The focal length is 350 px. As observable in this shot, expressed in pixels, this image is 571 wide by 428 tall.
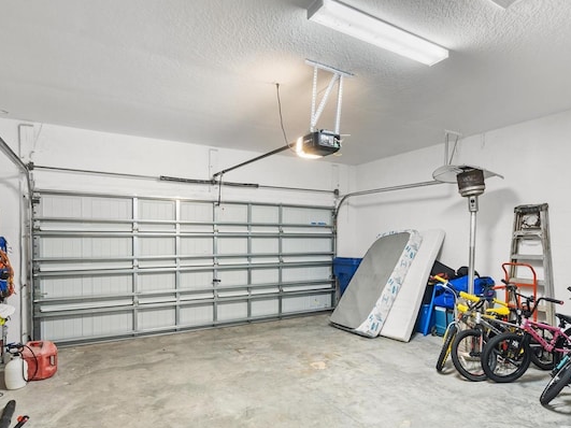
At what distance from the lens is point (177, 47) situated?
267 centimetres

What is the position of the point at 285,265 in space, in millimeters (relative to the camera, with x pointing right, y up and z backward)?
(1, -914, -6137)

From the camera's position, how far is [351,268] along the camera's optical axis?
6204 mm

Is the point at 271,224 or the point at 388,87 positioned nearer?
the point at 388,87

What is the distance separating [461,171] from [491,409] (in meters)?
2.54

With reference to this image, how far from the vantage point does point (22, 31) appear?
2448 millimetres

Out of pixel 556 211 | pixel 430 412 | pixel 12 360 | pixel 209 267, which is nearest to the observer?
pixel 430 412

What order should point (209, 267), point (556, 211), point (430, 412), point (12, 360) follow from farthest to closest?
point (209, 267), point (556, 211), point (12, 360), point (430, 412)

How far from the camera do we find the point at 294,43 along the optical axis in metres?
2.58

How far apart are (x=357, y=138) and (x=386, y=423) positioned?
3744mm

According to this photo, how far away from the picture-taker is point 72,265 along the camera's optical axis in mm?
4607

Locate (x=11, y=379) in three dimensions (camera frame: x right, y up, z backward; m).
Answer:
(-2.49, -1.50, -3.14)

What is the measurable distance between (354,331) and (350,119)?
2.93 m

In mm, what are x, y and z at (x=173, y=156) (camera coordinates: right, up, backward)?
(-1711, 878, -5328)

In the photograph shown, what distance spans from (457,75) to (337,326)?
378 cm

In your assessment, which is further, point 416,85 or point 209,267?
point 209,267

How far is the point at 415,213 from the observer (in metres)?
5.82

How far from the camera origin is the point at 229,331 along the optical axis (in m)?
5.19

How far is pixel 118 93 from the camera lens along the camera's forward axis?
11.5 ft

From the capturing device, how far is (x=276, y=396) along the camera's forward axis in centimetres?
298

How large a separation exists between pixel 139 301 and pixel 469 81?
487 centimetres

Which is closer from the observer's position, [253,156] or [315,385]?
[315,385]

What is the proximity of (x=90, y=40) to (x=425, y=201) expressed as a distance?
4964 mm
